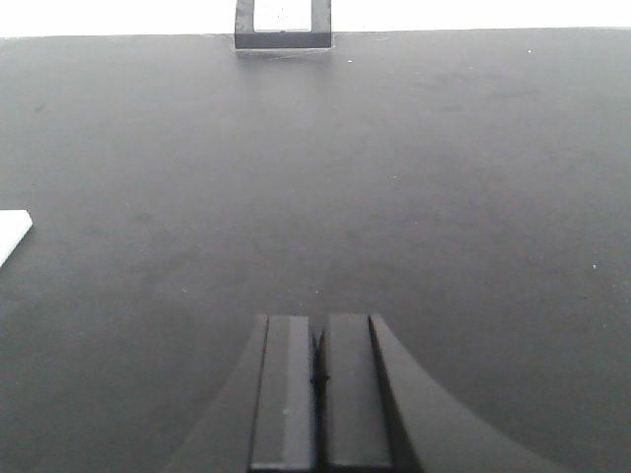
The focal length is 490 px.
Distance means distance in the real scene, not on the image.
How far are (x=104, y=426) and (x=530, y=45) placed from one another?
0.73 meters

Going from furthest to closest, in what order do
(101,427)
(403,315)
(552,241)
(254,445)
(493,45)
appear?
(493,45)
(552,241)
(403,315)
(101,427)
(254,445)

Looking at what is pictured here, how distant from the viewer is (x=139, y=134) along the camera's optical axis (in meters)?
0.51

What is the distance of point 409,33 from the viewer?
30.97 inches

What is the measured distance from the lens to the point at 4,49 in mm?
749

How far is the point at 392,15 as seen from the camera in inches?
31.33

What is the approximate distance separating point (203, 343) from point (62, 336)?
86 mm

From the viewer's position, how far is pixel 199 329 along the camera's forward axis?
0.29 m

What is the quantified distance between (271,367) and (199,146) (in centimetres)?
42.4

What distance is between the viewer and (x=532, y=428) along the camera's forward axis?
23.7 cm

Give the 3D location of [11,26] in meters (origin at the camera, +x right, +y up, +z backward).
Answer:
(-0.497, 0.321, -0.802)

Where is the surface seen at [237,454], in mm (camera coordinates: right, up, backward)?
(-11, -33, -69)

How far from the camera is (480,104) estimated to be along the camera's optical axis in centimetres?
55.8

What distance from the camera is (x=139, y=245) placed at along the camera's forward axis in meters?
0.36

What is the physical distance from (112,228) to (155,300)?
3.73 inches

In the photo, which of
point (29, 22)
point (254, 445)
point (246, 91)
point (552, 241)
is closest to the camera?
point (254, 445)

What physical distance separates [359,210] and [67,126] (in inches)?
13.63

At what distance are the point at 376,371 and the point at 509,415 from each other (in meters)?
0.18

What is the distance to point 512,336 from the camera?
0.28m

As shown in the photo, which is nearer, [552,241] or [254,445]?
[254,445]

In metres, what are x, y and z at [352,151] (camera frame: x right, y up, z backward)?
(0.037, 0.069, -0.476)

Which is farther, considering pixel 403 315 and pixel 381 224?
pixel 381 224
